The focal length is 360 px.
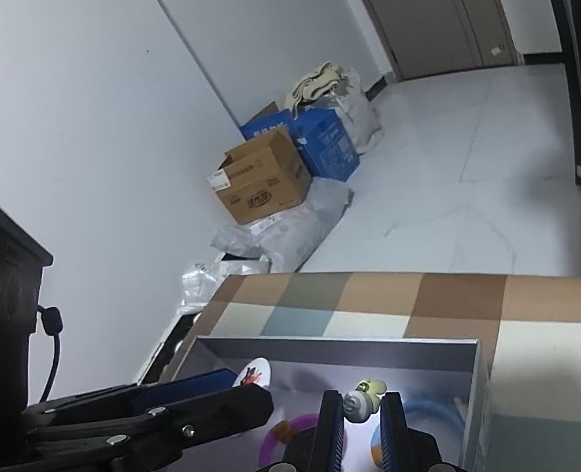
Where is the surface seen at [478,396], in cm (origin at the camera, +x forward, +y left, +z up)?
(11.0, -7.0, -5.9)

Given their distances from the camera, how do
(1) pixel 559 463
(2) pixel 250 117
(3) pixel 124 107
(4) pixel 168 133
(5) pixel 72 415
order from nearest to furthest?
(1) pixel 559 463 → (5) pixel 72 415 → (3) pixel 124 107 → (4) pixel 168 133 → (2) pixel 250 117

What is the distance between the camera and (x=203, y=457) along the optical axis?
0.646 feet

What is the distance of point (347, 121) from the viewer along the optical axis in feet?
4.675

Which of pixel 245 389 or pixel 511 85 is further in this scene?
pixel 511 85

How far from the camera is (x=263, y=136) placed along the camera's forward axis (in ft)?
3.928

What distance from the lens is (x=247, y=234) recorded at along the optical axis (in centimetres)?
115.8

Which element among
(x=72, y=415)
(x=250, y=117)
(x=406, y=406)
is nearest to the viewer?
(x=72, y=415)

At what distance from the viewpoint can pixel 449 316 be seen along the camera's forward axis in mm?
211

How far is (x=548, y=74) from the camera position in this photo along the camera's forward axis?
1.481 metres

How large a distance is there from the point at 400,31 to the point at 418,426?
2492 mm

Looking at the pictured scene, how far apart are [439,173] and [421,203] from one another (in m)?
0.179

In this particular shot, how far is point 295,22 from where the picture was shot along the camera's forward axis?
1644mm

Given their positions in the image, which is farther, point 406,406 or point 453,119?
point 453,119

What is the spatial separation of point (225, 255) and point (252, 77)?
77.4 cm

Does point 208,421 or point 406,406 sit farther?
point 406,406

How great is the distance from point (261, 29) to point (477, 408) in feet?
5.638

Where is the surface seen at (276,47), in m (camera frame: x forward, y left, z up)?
(1.540, 0.108, 0.909)

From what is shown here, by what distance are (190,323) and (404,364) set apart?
1037 millimetres

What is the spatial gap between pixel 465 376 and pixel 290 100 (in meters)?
1.437

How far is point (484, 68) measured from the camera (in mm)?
1905

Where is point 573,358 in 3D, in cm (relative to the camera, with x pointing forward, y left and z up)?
(14.0, -15.2, -6.1)

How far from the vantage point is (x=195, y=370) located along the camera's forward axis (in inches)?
8.76
